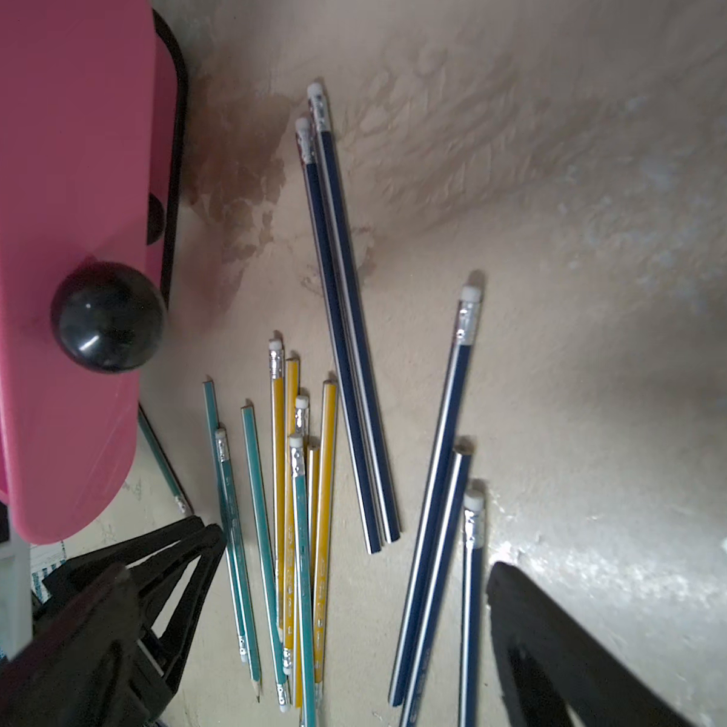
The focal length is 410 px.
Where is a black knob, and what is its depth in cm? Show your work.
Location: (106, 304)
Edges: (98, 370), (116, 263)
Span in pixels = sqrt((116 - 98)^2 + (370 - 263)^2) = 109 px
Actual span ≈ 2.9 cm
Distance from the camera = focal length * actual span / span in pixels = 410 * 2.9 / 109 = 10.9 cm
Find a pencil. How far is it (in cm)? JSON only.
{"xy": [247, 410], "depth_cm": 25.1}
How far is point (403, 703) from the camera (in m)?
0.198
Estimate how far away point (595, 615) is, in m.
0.137
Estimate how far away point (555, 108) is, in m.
0.123
